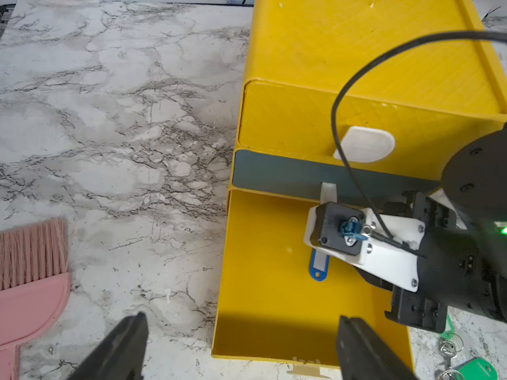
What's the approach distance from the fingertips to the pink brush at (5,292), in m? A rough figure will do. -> Approximately 0.15 meters
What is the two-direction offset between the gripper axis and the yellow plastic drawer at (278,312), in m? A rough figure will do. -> Right: 0.04 meters, then down: 0.19 meters
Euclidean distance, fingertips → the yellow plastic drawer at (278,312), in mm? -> Approximately 251 millimeters
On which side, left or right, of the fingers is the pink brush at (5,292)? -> Left
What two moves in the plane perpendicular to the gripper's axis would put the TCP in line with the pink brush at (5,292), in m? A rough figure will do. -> Left: 0.24 meters, then down: 0.16 meters
